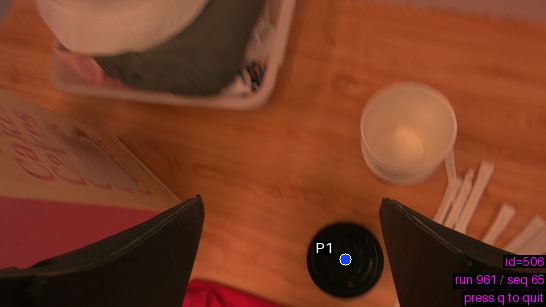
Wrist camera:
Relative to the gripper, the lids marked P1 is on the right.
